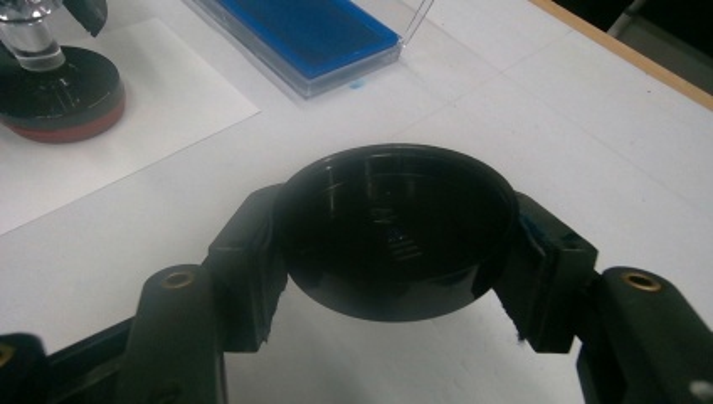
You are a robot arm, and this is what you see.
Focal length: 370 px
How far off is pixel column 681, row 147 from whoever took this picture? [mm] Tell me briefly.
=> Somewhere near 274 mm.
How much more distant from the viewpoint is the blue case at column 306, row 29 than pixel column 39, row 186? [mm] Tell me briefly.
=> It's 83 mm farther away.
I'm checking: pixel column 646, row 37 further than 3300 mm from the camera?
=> No
